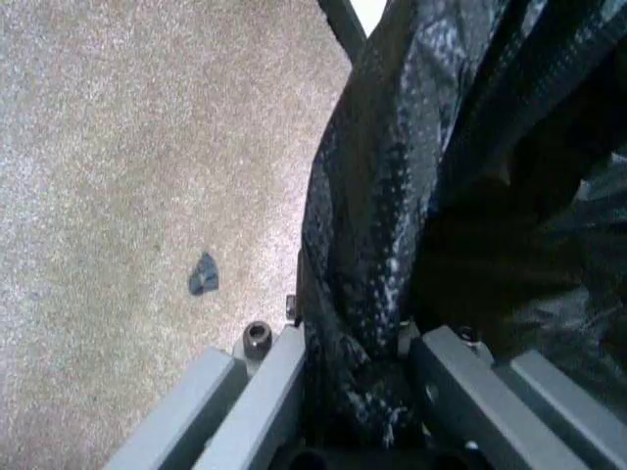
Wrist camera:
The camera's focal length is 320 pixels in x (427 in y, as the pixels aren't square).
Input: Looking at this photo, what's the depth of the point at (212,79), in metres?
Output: 0.393 m
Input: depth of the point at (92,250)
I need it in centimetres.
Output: 33.7 cm
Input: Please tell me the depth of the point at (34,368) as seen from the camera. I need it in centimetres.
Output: 32.0 cm
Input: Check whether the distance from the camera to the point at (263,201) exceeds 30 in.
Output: no
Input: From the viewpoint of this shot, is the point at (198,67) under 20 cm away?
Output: no
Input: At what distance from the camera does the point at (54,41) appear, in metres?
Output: 0.282 m
